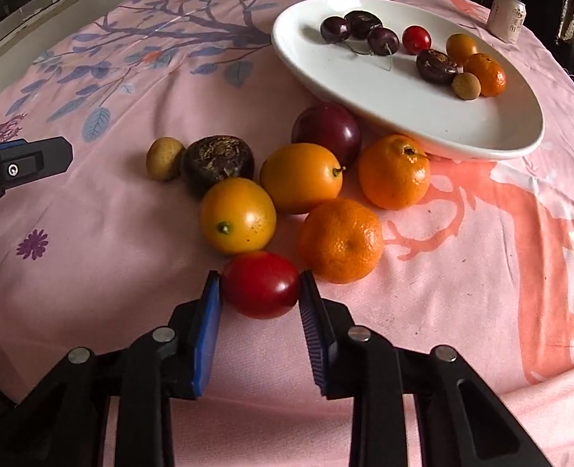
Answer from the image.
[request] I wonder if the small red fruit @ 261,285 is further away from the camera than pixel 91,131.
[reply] no
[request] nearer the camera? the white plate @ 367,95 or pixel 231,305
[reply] pixel 231,305
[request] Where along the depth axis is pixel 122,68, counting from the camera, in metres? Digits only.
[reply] 0.230
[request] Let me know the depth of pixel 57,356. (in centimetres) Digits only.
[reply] 10.5
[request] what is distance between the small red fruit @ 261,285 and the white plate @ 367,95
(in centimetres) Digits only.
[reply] 16.4
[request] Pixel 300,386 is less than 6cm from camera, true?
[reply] no
